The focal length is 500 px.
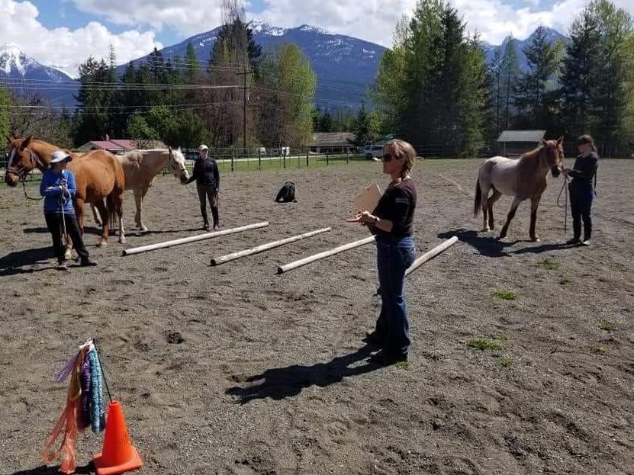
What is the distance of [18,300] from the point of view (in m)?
6.76

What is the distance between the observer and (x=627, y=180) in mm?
22708

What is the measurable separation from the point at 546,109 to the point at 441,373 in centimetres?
6098

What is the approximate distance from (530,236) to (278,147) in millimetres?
53925

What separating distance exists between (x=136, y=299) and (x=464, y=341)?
13.9 ft

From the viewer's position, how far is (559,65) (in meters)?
63.3

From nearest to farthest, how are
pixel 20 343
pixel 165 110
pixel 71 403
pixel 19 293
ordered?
pixel 71 403
pixel 20 343
pixel 19 293
pixel 165 110

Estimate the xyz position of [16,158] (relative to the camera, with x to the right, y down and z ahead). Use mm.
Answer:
(-4810, -1258, 7995)

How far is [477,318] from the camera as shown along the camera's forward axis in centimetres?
601

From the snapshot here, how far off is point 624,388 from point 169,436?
3.74 metres

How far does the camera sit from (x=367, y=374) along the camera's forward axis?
4.62m

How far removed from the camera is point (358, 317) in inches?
239

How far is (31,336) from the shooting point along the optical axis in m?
5.49

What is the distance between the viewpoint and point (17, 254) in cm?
938

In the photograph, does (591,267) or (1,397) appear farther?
(591,267)

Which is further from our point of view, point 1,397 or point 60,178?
point 60,178

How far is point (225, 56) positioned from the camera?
5802 cm

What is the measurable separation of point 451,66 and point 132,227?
4988 cm

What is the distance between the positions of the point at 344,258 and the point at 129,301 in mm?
3793

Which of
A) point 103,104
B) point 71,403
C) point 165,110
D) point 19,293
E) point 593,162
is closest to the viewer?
point 71,403

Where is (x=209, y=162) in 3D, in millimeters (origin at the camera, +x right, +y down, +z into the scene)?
(-2380, -1655, 11112)

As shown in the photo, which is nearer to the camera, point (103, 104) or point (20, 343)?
point (20, 343)

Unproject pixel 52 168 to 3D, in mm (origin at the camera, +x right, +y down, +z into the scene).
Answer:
(-4046, -1062, 7645)
